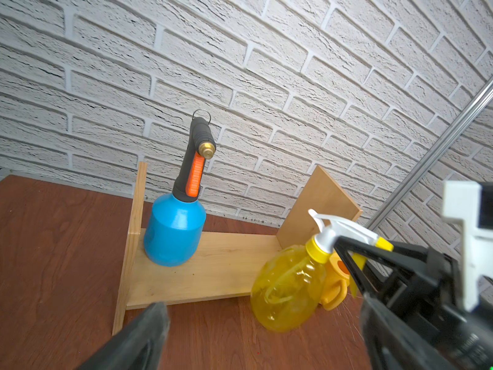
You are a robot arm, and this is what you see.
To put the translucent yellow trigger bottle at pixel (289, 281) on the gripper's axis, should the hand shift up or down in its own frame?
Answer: down
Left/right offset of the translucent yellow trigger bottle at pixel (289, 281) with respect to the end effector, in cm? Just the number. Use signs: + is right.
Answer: 2.8
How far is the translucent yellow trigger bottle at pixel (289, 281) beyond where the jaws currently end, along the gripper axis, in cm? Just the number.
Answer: 10.9
